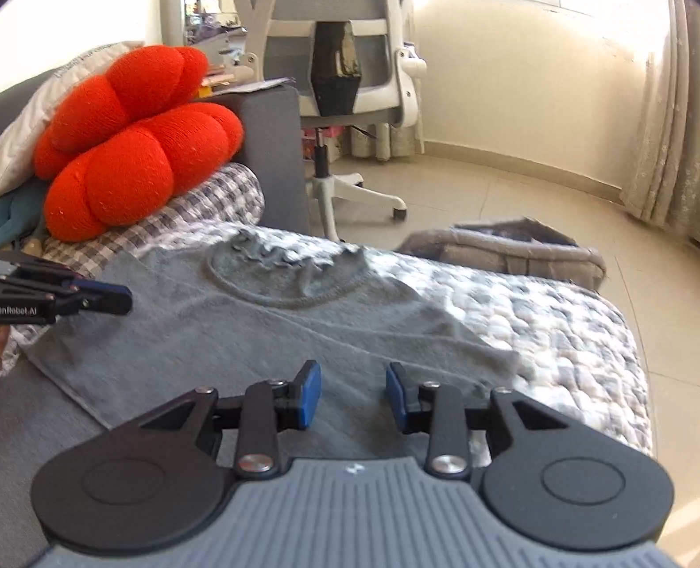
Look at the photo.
Question: Depth reading at the quilt at pixel (550,314)?
A) 212 mm B) 105 mm
Answer: A)

Question: Depth reading at the red cushion at pixel (133,142)?
A) 609 mm B) 101 mm C) 184 mm D) 335 mm
Answer: D)

Question: Depth reading at the spot at pixel (104,120)?
A) 1117 mm B) 184 mm C) 336 mm D) 613 mm
Answer: C)

Question: Depth reading at the spot at pixel (519,147)?
A) 3338 mm B) 1603 mm
Answer: B)

Question: Depth reading at the spot at pixel (383,202)?
A) 824 mm B) 1162 mm
Answer: B)

Question: Depth reading at the spot at pixel (315,326)?
A) 118 mm B) 211 mm C) 66 mm
Answer: B)

Question: Could you work out the distance between the spot at pixel (204,167) and the red cushion at pixel (133,142)?
A) 26 mm B) 54 mm C) 113 mm D) 236 mm
Answer: C)

